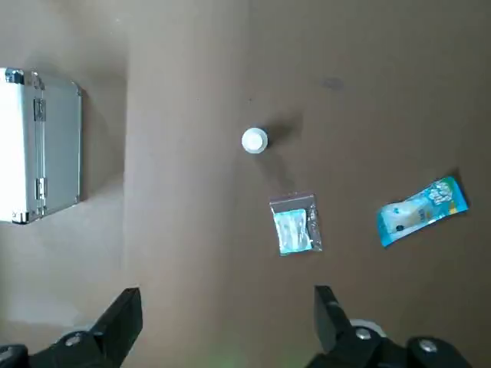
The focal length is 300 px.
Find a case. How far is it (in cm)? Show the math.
Location: (40, 103)
Edges: (41, 73), (41, 217)
Size in the image = 217 − 73 = 144 px
Actual size ≈ 24.5 cm
Distance = focal length × actual size ÷ size in the image = 300 × 24.5 ÷ 144 = 51.0 cm
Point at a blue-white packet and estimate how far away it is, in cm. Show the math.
Location: (442, 199)
Edges: (378, 228), (460, 191)
Size in the image = √((460 − 378)² + (228 − 191)²) = 90 px
Actual size ≈ 16.4 cm
Distance = focal length × actual size ÷ size in the image = 300 × 16.4 ÷ 90 = 54.7 cm
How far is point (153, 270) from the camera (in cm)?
65.4
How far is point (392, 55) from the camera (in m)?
0.544
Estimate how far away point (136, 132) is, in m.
0.603
